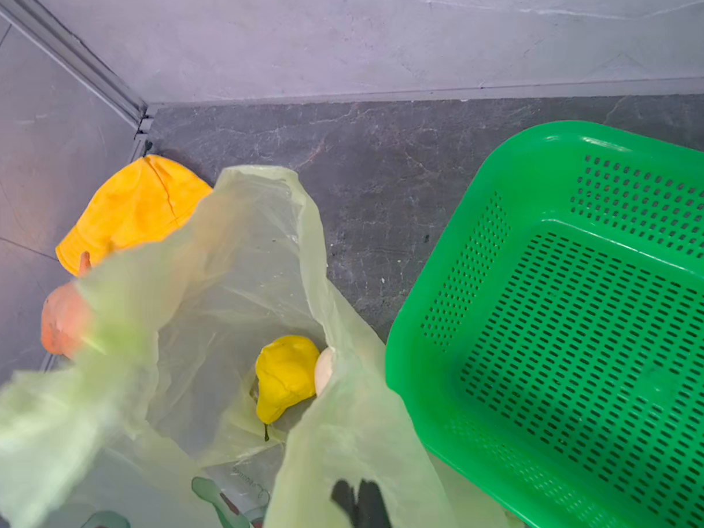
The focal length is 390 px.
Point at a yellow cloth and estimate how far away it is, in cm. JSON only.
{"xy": [146, 200], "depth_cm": 55.0}
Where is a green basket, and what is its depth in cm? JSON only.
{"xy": [662, 347], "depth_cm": 32.8}
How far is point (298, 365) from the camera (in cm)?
35.0
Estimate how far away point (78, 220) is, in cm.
59.6
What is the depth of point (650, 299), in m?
0.342
